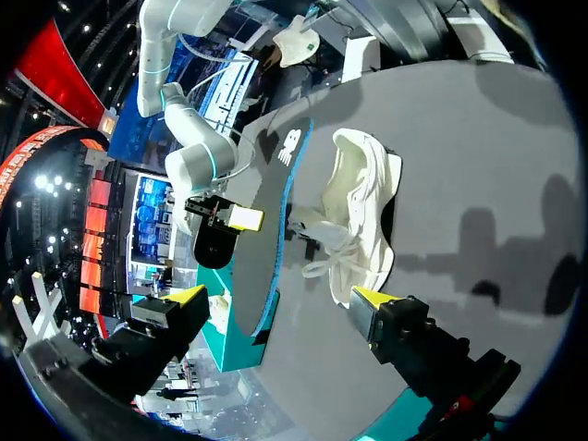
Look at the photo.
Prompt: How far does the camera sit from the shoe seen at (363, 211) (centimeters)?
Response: It's 24.9 cm away.

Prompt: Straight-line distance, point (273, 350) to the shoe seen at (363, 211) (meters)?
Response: They're about 0.480 m apart.

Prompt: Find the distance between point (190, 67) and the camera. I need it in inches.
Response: Approximately 63.5 in.

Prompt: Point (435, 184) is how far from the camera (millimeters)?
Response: That's 249 mm.

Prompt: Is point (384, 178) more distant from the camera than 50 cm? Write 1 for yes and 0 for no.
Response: 0

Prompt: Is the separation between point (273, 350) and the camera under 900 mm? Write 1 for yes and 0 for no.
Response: 1

